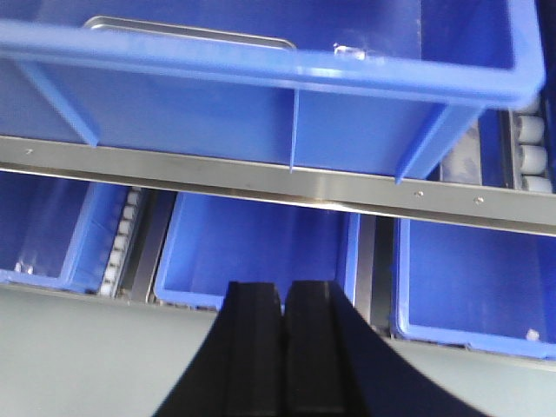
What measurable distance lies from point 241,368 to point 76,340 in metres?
1.187

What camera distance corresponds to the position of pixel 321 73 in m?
0.253

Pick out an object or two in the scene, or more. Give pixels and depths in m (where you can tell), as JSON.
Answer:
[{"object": "silver tray", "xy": [191, 31]}, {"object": "blue box", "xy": [217, 104], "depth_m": 0.322}]

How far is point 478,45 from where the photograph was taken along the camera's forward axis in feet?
1.077

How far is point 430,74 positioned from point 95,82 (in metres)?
0.227

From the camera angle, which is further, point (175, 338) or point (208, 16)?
point (175, 338)

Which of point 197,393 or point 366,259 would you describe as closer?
point 197,393

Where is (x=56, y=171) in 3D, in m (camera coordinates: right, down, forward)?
(-0.215, -0.023, 0.424)

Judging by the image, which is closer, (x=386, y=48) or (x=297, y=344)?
(x=297, y=344)

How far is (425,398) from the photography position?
68 millimetres

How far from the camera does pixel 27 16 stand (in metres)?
0.480

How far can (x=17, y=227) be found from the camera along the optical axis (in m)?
0.971

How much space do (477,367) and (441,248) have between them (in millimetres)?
347

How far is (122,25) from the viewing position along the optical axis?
45.8cm

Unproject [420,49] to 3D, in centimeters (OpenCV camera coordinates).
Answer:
(15.6, -15.8, 47.3)

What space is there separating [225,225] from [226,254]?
6.9 cm

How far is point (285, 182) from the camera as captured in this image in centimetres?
40.2

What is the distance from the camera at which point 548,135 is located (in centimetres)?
44.0
